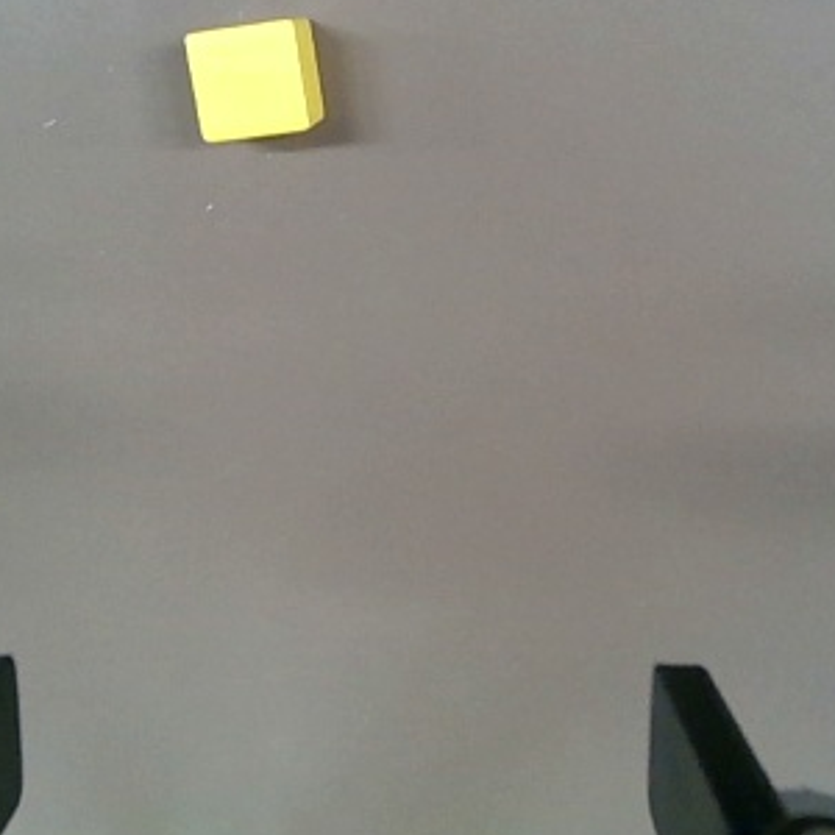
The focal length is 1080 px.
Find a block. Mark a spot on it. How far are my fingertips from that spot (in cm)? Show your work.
Where the fingertips would meet: at (345, 691), depth ≈ 16.4 cm
Block: at (251, 79), depth ≈ 47.5 cm
Forward = object depth − fingertip depth = 47.5 − 16.4 = 31.1 cm
Right of the fingertips ≈ -6.2 cm
Down from the fingertips ≈ -15.7 cm
Total distance = √(forward² + right² + down²) = √(31.1² + (-6.2)² + (-15.7)²) = 35.4 cm
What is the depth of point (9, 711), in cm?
14.9
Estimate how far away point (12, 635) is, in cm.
61.9
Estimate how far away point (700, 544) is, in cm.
57.2
